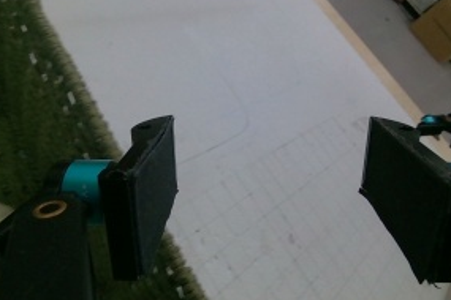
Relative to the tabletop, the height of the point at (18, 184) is 0.0 cm.
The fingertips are 17.1 cm off the tabletop.
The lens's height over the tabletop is 24.7 cm.
